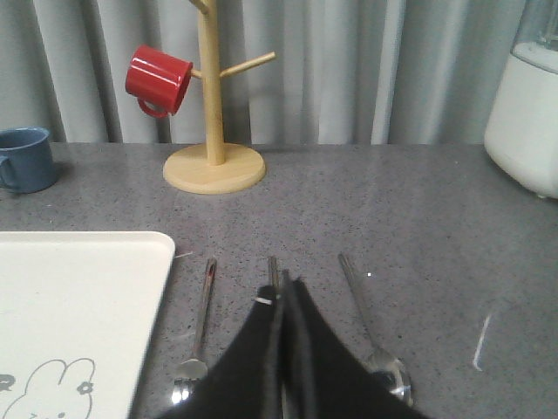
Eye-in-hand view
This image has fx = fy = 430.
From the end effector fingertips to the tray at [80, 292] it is 35.4 centimeters.
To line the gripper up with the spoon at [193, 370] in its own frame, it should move 7.0 centimeters left and 17.5 centimeters down.
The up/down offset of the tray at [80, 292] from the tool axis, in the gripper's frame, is 15.6 centimeters down.
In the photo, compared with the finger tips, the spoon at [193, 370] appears lower.
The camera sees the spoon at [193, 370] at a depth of 34.1 centimeters.
